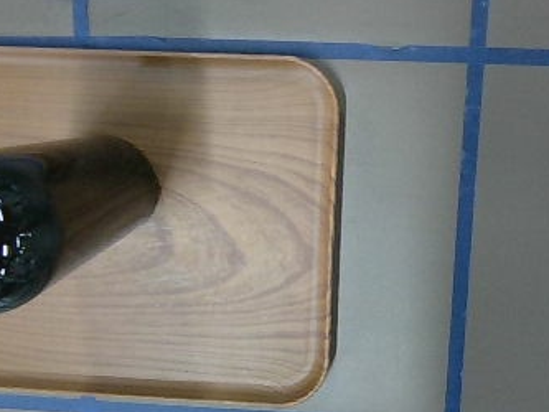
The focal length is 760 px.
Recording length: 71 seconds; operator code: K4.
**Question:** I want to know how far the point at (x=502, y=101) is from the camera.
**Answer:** 449 mm

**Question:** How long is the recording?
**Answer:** 71 seconds

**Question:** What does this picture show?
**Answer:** A wood-grain tray with a dark, glossy-ended object over its left side, on a grey surface marked with strips of tape.

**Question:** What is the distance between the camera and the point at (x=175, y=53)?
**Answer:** 468 mm

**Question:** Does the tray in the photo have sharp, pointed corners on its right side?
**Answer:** No, its corners are rounded.

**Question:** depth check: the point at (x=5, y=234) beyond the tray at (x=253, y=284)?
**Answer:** no

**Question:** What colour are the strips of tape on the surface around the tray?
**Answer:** Blue

